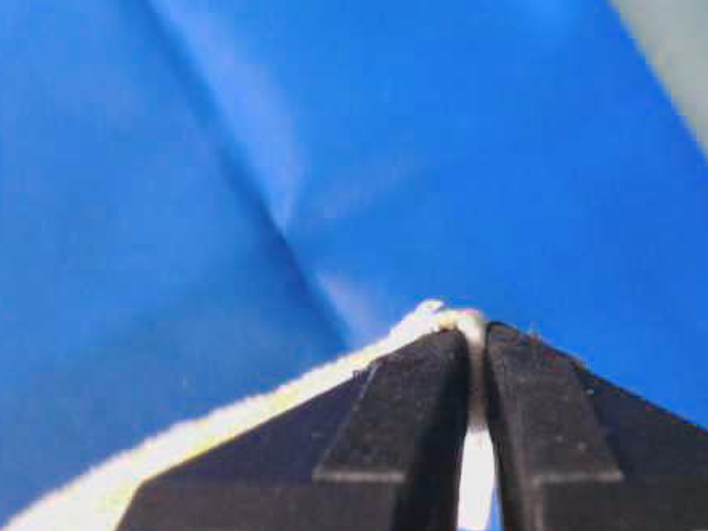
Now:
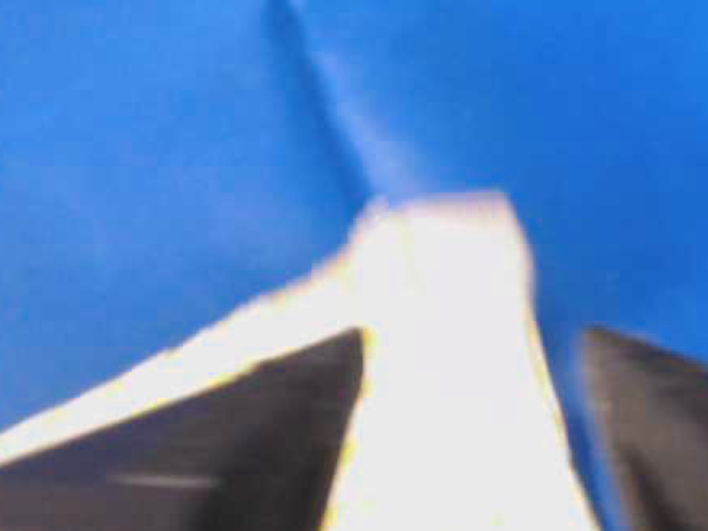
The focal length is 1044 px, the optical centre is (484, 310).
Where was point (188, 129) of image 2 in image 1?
[24, 25]
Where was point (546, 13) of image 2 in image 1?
out of view
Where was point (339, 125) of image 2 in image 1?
[148, 6]
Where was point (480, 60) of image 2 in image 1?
out of view
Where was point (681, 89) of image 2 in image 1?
out of view
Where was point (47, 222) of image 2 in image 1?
out of view
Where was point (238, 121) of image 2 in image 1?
[64, 13]
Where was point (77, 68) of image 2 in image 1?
out of view
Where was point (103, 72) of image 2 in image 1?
out of view
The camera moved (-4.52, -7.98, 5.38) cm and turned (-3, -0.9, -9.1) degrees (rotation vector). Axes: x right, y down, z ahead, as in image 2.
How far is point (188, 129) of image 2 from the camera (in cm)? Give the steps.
Match in image 1: (24, 25)
Lens distortion: small
With the camera's turn undone = (24, 25) rotated by (3, 0.9, 9.1) degrees = (91, -102)
Shift in y = -102 - 129 = -231 px
Pixels from centre = -102 - 310 = -412 px
Depth = (focal length × move down - pixels from centre × move ahead) / shift = (1044 × (-7.98) - (-412) × 5.38) / (-231) = (-8331.12 - (-2216.56)) / (-231) = -6114.56 / (-231) = 26.5 cm
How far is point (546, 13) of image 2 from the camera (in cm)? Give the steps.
Match in image 1: out of view, so can't triangulate
Estimated depth ≈ 28.0 cm
